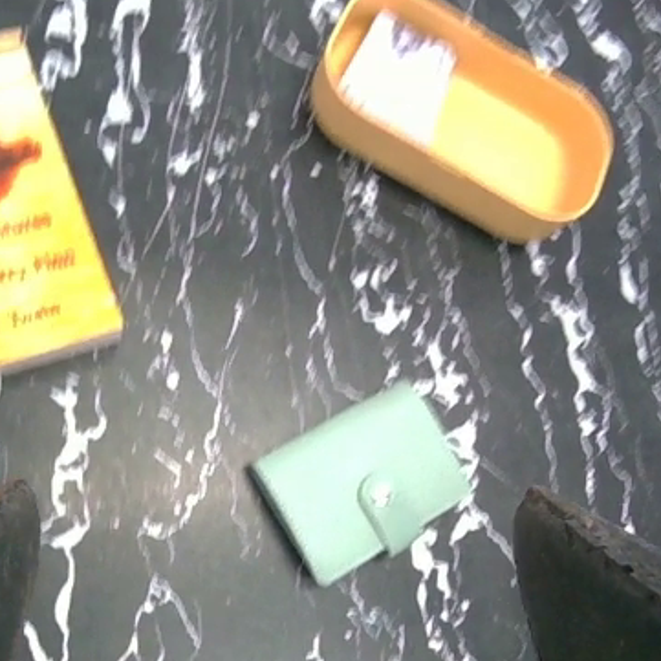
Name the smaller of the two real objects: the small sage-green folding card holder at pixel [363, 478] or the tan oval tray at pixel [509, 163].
small sage-green folding card holder
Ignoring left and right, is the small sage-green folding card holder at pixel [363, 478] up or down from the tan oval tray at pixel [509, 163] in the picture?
down
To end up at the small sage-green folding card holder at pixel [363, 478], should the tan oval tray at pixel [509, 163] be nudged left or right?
left
